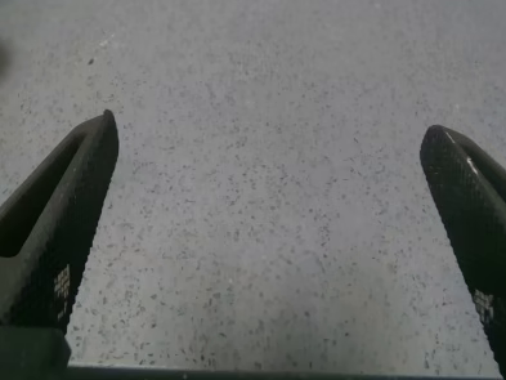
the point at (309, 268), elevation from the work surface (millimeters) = 0
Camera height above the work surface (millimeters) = 255
